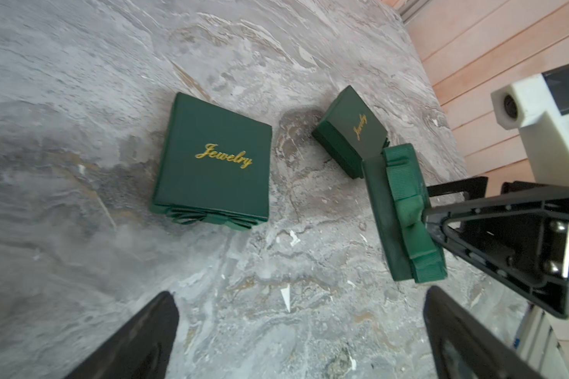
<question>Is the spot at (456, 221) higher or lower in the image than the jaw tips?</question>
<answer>higher</answer>
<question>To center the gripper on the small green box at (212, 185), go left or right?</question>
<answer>left</answer>
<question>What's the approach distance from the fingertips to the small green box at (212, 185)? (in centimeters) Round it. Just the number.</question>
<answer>10</answer>
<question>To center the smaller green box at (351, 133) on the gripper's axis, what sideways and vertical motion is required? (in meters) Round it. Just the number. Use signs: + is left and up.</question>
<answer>[-0.06, -0.03]</answer>
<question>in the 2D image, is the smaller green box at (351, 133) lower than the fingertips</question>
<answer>no</answer>
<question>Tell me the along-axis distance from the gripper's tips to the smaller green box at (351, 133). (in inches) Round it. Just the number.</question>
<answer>9</answer>
